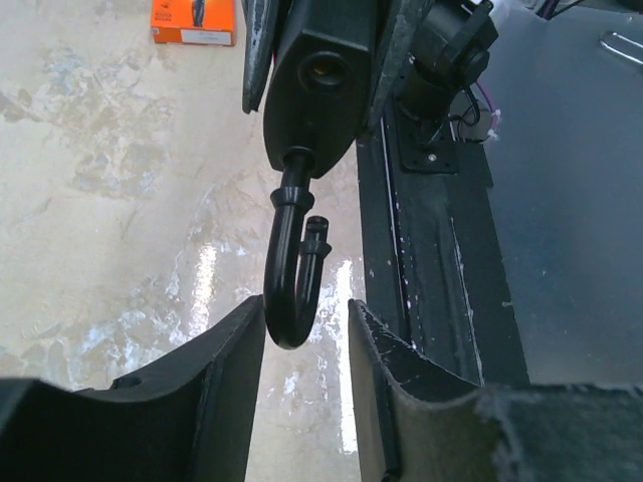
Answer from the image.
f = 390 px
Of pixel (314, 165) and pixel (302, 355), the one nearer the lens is pixel (314, 165).
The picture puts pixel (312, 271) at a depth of 12 centimetres.
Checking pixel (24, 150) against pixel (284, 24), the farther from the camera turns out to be pixel (24, 150).
